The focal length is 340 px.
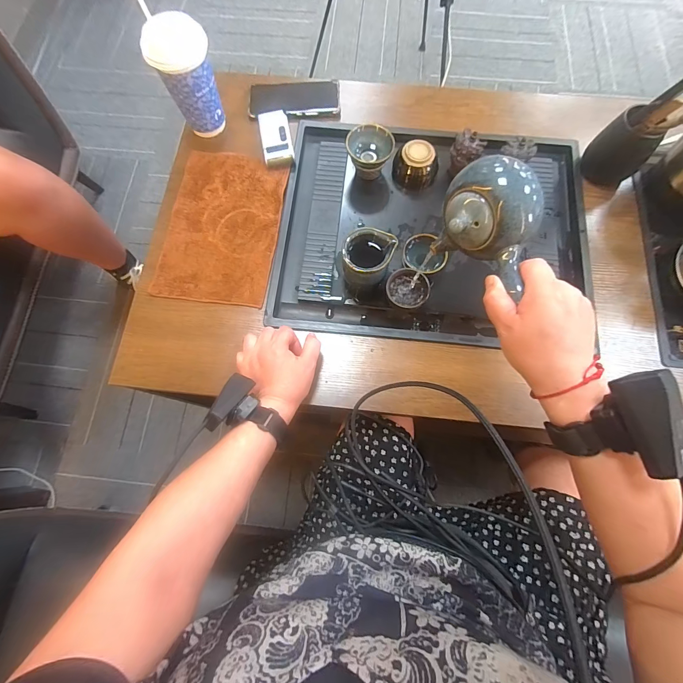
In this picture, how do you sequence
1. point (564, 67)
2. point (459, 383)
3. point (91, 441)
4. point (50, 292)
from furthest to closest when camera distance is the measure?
point (564, 67) > point (50, 292) > point (91, 441) > point (459, 383)

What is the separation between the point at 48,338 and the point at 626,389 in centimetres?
126.8

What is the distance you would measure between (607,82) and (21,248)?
6.433 ft

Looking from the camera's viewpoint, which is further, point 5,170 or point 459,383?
point 5,170

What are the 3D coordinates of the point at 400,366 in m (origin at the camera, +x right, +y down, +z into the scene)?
(0.083, 0.036, 0.485)

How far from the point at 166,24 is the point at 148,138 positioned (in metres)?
0.969

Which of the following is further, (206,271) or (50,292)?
(50,292)

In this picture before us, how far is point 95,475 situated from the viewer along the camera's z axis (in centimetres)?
91.9

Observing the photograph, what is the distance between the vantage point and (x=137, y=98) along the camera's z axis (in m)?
1.311

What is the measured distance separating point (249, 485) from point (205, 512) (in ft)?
0.181

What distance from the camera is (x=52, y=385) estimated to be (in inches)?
39.17

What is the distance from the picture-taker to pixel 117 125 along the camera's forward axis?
126.2 centimetres

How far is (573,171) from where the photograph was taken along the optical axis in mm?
569

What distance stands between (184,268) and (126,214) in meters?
0.861

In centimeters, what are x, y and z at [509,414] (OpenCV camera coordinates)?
(22.7, 9.9, 46.3)

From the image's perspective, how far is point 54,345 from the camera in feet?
3.252

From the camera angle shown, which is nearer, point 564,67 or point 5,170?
point 5,170

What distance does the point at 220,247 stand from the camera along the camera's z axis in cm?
53.5

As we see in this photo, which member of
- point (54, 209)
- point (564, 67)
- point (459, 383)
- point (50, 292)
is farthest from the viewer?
point (564, 67)

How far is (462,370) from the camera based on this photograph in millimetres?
483

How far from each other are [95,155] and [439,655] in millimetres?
1618

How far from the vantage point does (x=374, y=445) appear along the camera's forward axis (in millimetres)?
521

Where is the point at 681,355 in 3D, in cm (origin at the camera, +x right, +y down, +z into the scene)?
(47.2, 1.9, 47.7)
